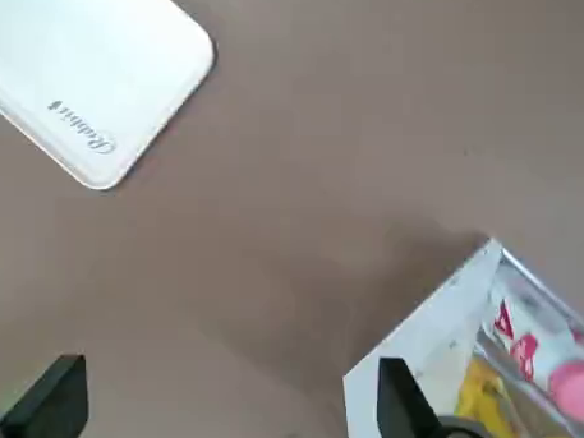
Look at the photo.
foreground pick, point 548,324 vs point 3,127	point 548,324
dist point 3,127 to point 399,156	17.8 inches
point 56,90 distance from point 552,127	21.1 inches
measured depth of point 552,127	20.6 inches
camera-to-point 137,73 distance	20.7 inches
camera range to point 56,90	21.1 inches
